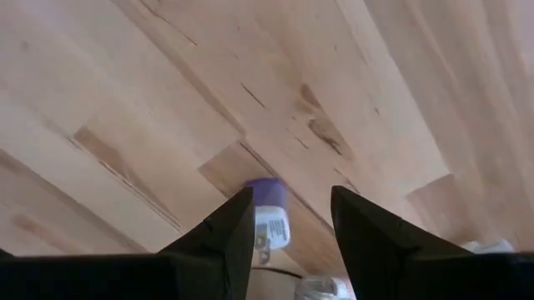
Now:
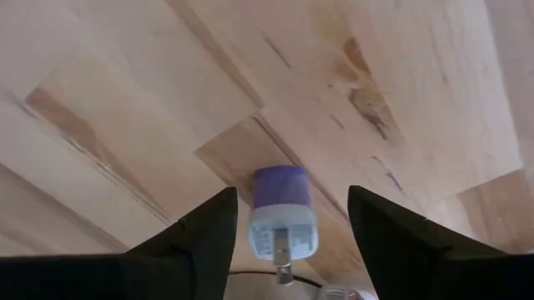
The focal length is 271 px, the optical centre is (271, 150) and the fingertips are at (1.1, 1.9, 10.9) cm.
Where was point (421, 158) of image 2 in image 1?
[370, 168]
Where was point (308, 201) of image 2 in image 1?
[284, 203]
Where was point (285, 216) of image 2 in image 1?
[266, 215]
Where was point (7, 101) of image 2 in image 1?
[59, 134]
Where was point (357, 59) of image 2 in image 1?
[311, 99]
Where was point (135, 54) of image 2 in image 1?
[152, 101]
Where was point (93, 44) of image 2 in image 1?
[123, 96]
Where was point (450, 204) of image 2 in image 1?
[401, 203]
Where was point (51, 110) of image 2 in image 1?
[91, 142]
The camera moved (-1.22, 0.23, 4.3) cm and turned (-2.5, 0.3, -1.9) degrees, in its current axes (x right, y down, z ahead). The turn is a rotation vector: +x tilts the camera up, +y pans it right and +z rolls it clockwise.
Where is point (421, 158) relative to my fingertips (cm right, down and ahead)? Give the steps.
Match in image 1: (370, 168)
Lens distortion: small
Without the rotation = (370, 168) rotated by (2.5, -0.3, 1.9) degrees = (368, 159)
Disparity in x = 368 - 421 = -53 px
Pixels from centre = 368 - 271 = 97 px
Depth = (focal length × move right - pixels from centre × move ahead) / disparity = (271 × (-1.22) - 97 × 4.3) / (-53) = (-330.62 - 417.1) / (-53) = -747.72 / (-53) = 14.1 cm
Right of the camera = (x - centre x) × depth / focal length = (421 - 271) × 14.1 / 271 = 7.8 cm
Down from the camera = (y - centre y) × depth / focal length = (158 - 150) × 14.1 / 271 = 0.4 cm
From the fingertips = (right, down, depth) - fingertips = (7.8, 0.4, 14.1) - (1.1, 1.9, 10.9) = (6.7, -1.5, 3.2) cm
Would the fingertips close on that exact spot? no
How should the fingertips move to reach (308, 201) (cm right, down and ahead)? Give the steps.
Match in image 1: (284, 203)
Lens distortion: small
Without the rotation = (284, 203) rotated by (2.5, -0.3, 1.9) degrees = (281, 191)
Disparity in x = 281 - 308 = -27 px
Pixels from centre = 281 - 271 = 10 px
Depth = (focal length × move right - pixels from centre × move ahead) / disparity = (271 × (-1.22) - 10 × 4.3) / (-27) = (-330.62 - 43) / (-27) = -373.62 / (-27) = 13.8 cm
Right of the camera = (x - centre x) × depth / focal length = (308 - 271) × 13.8 / 271 = 1.9 cm
Down from the camera = (y - centre y) × depth / focal length = (201 - 150) × 13.8 / 271 = 2.6 cm
From the fingertips = (right, down, depth) - fingertips = (1.9, 2.6, 13.8) - (1.1, 1.9, 10.9) = (0.8, 0.7, 2.9) cm
Would the fingertips close on that exact spot? no
